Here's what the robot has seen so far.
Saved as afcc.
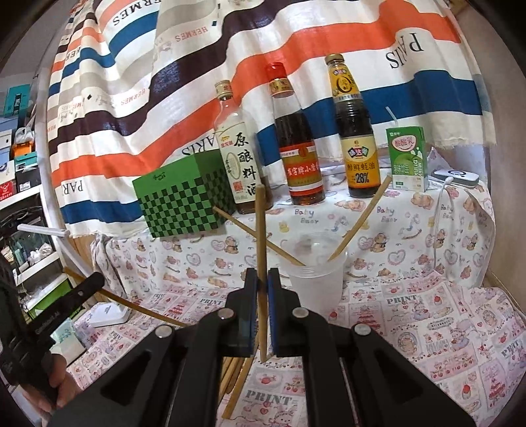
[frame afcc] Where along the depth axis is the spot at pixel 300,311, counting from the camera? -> The distance from the camera to the spot at pixel 300,311 is 3.1 inches.
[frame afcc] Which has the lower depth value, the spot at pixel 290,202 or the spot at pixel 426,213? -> Measured from the camera, the closer of the spot at pixel 290,202 and the spot at pixel 426,213 is the spot at pixel 426,213.
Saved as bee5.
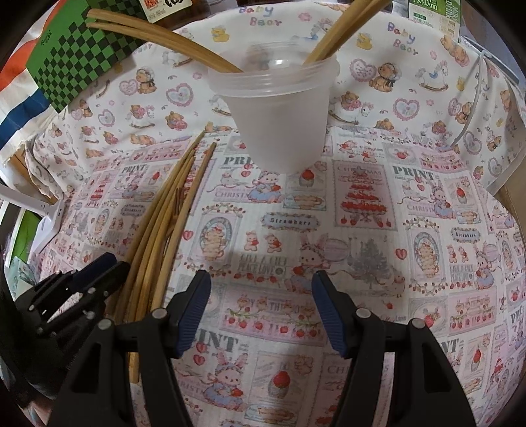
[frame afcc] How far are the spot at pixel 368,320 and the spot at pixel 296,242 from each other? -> Between the spot at pixel 368,320 and the spot at pixel 296,242, the distance is 6.8 inches.
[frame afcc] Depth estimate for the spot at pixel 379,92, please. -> In camera coordinates, the spot at pixel 379,92 has a depth of 10.0 inches.
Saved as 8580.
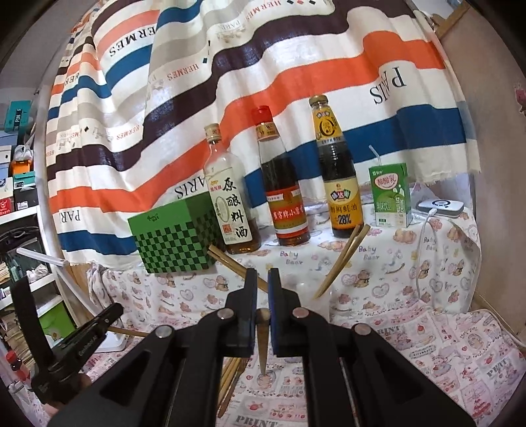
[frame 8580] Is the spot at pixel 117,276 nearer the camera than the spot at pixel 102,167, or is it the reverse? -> Looking at the spot at pixel 117,276 and the spot at pixel 102,167, the camera sits closer to the spot at pixel 102,167.
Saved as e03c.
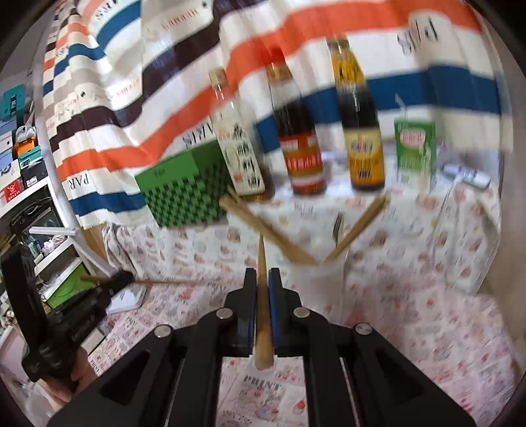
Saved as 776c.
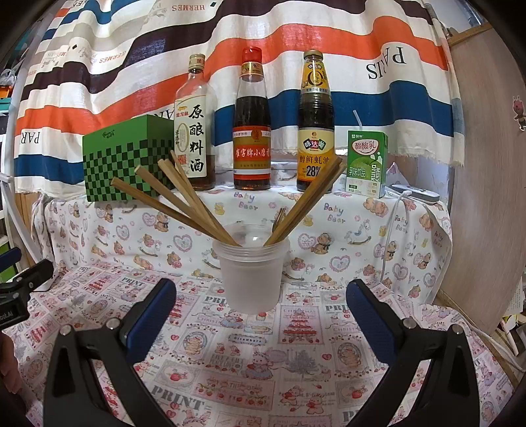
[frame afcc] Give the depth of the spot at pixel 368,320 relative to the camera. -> The spot at pixel 368,320 lies at roughly 9.2 inches from the camera.
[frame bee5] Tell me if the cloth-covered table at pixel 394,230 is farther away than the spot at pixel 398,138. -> No
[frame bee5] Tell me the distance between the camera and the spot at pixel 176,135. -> The spot at pixel 176,135 lies at roughly 9.6 inches from the camera.
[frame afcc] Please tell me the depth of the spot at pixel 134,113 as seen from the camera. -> The depth of the spot at pixel 134,113 is 15.1 inches.
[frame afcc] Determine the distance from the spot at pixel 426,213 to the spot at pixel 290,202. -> Going straight from the spot at pixel 426,213 to the spot at pixel 290,202 covers 9.9 inches.
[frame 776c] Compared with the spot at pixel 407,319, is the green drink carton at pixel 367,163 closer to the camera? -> No
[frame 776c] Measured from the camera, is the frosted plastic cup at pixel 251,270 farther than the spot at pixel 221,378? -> Yes
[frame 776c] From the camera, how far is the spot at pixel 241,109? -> From where the picture was taken, the spot at pixel 241,109 is about 11.2 inches away.
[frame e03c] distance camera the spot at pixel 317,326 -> The spot at pixel 317,326 lies at roughly 2.7 inches from the camera.
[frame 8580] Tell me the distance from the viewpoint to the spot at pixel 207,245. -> The distance between the camera and the spot at pixel 207,245 comes out to 14.2 inches.
